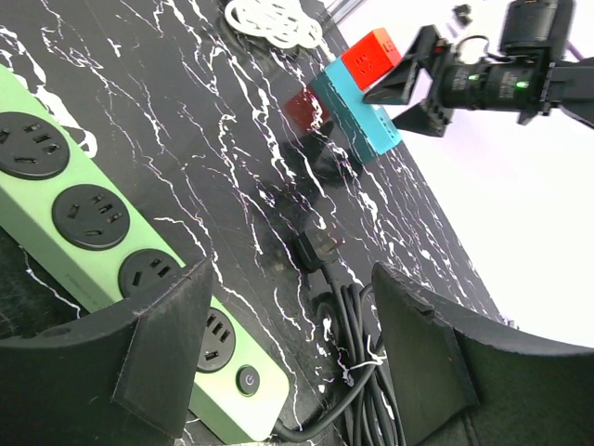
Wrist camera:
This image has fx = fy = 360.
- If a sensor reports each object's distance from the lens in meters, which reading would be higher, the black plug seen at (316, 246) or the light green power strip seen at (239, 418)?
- the black plug
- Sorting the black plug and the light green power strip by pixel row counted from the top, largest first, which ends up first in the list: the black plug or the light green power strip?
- the light green power strip
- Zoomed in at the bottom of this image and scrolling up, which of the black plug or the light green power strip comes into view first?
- the light green power strip
